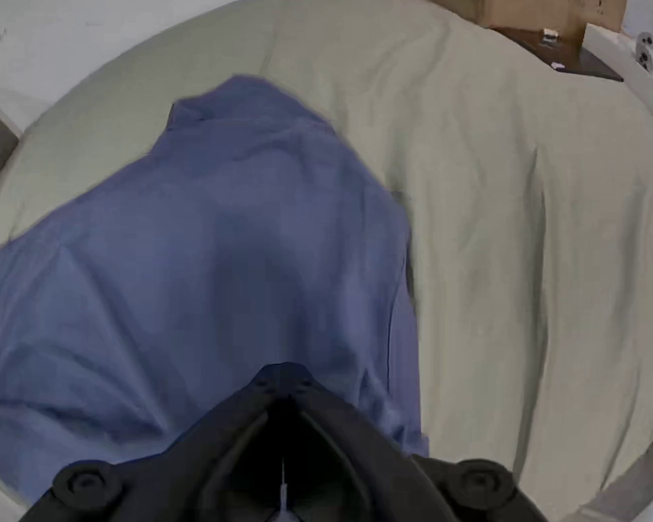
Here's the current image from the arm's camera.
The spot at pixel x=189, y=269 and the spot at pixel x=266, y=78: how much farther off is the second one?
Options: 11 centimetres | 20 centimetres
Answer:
11 centimetres
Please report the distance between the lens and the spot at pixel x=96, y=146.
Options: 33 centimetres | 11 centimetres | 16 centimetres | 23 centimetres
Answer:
33 centimetres
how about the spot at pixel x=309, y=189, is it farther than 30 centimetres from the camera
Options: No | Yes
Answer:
No
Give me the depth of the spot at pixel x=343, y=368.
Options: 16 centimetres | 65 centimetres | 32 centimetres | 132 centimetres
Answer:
16 centimetres
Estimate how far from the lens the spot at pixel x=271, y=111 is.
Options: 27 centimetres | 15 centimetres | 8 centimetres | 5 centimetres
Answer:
27 centimetres
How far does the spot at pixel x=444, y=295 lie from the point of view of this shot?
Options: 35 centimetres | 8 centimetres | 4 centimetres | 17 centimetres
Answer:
17 centimetres
